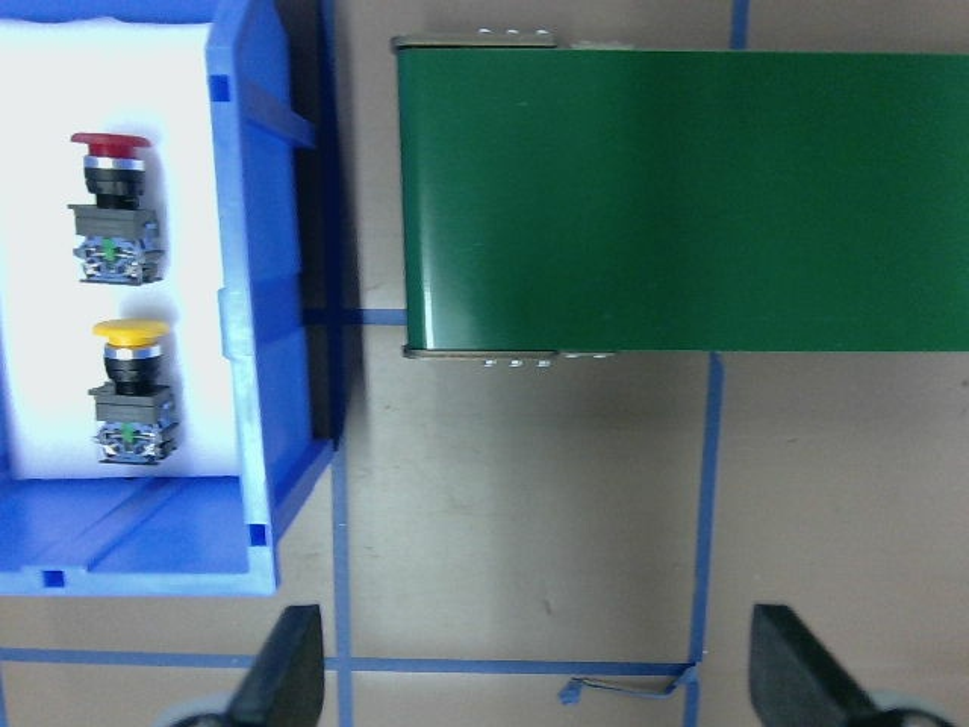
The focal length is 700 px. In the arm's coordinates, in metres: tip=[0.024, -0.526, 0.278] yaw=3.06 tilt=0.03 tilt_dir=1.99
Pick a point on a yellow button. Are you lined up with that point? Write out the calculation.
Yellow button: at (126, 332)
Where the gripper would land: (504, 393)
Gap right in the picture ≈ -0.206 m
Gap up in the picture ≈ 0.047 m
Picture right, in the arm's axes = (cos(yaw), sin(yaw)) = (cos(3.06), sin(3.06)) = (-0.997, 0.082)
Picture up, in the arm's axes = (-sin(yaw), cos(yaw)) = (-0.082, -0.997)
Move = gap right * picture right + gap up * picture up = -0.206 * (-0.997, 0.082) + 0.047 * (-0.082, -0.997) = (0.202, -0.064) m
Target = tip + move = (0.024, -0.526) + (0.202, -0.064) = (0.226, -0.590) m
Distance to move = sqrt(0.202^2 + (-0.064)^2) = 0.212 m
Lined up (within 0.02 m)? 0.212 >= 0.02, so no
